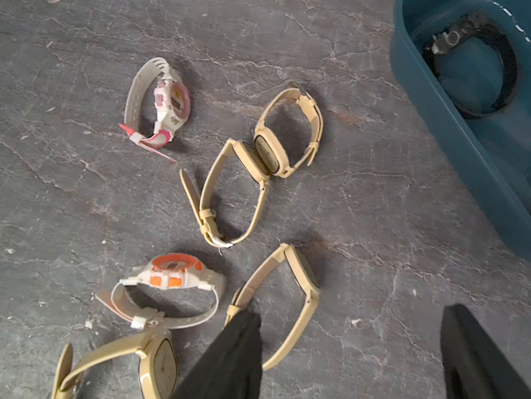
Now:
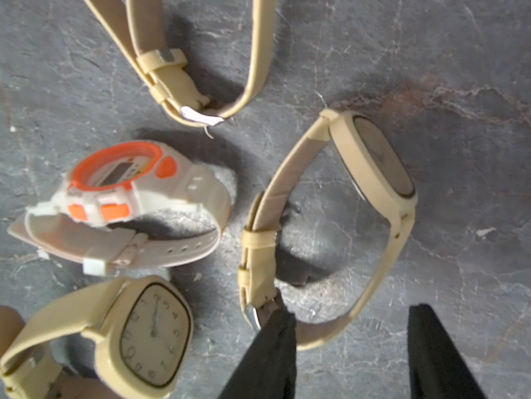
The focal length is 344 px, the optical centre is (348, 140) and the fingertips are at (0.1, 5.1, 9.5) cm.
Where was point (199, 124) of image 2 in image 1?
[219, 246]
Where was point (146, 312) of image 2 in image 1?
[162, 354]
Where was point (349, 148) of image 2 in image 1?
[293, 261]
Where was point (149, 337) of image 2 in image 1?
[161, 370]
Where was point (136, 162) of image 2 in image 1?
[182, 262]
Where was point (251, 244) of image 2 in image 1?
[233, 312]
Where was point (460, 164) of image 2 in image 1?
[344, 281]
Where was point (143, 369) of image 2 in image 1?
[157, 386]
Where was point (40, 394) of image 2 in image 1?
out of view
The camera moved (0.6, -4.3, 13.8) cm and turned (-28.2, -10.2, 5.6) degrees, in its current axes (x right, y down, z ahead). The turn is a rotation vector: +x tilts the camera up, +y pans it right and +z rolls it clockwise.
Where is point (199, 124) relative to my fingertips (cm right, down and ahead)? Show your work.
In image 1: (219, 246)
Lens distortion: small
Corrected for the turn = (219, 246) rotated by (28.2, 10.2, -5.6) degrees = (291, 80)
Disparity in x = 291 - 199 = 92 px
Pixels from centre = 291 - 348 = -57 px
Depth = (focal length × move right - pixels from centre × move ahead) / disparity = (344 × 0.6 - (-57) × 13.8) / 92 = (206.4 - (-786.6)) / 92 = 993 / 92 = 10.8 cm
Right of the camera = (x - centre x) × depth / focal length = (199 - 348) × 10.8 / 344 = -4.7 cm
Down from the camera = (y - centre y) × depth / focal length = (124 - 140) × 10.8 / 344 = -0.5 cm
From the fingertips = (right, down, depth) - fingertips = (-4.7, -0.5, 10.8) - (0.1, 5.1, 9.5) = (-4.8, -5.6, 1.3) cm
Is that point where the fingertips would close? no
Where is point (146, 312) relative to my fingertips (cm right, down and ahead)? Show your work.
In image 1: (162, 354)
Lens distortion: small
Corrected for the turn = (162, 354) rotated by (28.2, 10.2, -5.6) degrees = (266, 166)
Disparity in y = 166 - 312 = -146 px
Pixels from centre = 166 - 140 = 26 px
Depth = (focal length × move down - pixels from centre × move ahead) / disparity = (344 × (-4.3) - 26 × 13.8) / (-146) = (-1479.2 - 358.8) / (-146) = -1838 / (-146) = 12.6 cm
Right of the camera ≈ -7.4 cm
Down from the camera ≈ 5.9 cm
From the fingertips = (right, down, depth) - fingertips = (-7.4, 5.9, 12.6) - (0.1, 5.1, 9.5) = (-7.5, 0.8, 3.1) cm
Is that point where the fingertips would close? no
